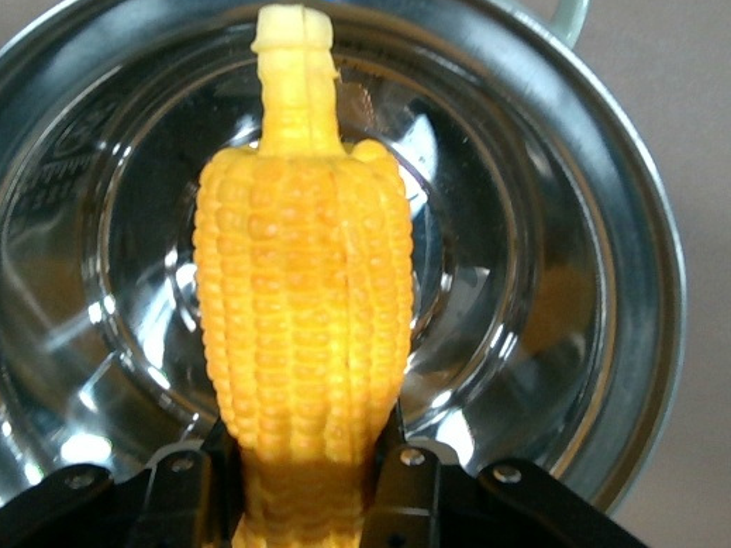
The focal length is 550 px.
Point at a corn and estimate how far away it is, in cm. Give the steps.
Position in the image: (302, 220)
Endpoints: (197, 279), (409, 274)
Size in pixels = √((409 - 197)² + (279 - 274)²) = 212 px
True size ≈ 4.7 cm
Depth = focal length × true size / size in pixels = 550 × 4.7 / 212 = 12.2 cm
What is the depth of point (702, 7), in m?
0.270
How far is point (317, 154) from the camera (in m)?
0.124
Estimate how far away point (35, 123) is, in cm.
15.9
